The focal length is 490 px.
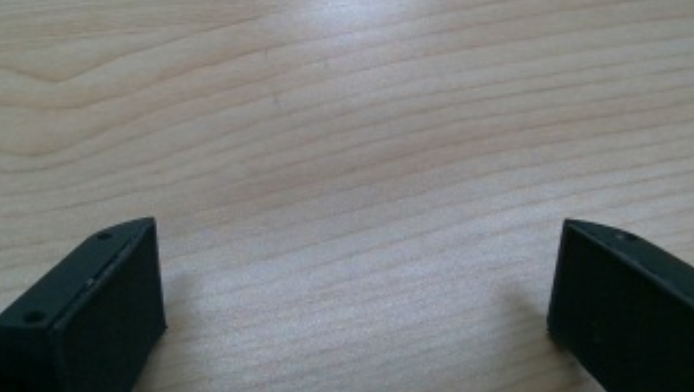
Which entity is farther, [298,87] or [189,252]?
[298,87]

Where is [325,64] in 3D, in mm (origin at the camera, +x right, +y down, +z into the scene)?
(-6, -37, 139)

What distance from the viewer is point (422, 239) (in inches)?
4.47

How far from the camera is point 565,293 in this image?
3.49 inches

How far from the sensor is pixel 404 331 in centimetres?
10.2

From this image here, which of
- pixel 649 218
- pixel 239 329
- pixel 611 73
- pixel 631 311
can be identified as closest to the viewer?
pixel 631 311

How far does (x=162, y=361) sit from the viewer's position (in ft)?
0.315

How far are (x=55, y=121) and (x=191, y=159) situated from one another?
0.039 m

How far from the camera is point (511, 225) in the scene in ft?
0.384

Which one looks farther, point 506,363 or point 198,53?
point 198,53

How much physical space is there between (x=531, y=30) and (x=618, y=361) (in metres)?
0.105

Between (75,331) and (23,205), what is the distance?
6.8 centimetres

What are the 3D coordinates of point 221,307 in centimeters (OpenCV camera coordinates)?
(-2.7, 2.4, 10.2)

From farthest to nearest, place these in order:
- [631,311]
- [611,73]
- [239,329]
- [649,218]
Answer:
[611,73]
[649,218]
[239,329]
[631,311]

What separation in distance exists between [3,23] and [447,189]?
0.136 metres

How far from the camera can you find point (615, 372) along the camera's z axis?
3.07 inches

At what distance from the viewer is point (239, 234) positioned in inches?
4.37

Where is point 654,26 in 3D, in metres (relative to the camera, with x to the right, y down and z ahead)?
(0.091, -0.050, 0.154)

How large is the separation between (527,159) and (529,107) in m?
0.017

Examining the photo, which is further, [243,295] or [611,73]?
[611,73]

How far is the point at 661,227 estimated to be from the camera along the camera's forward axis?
11.9cm

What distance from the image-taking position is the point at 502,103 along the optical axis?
0.444 ft

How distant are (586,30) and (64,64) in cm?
15.0
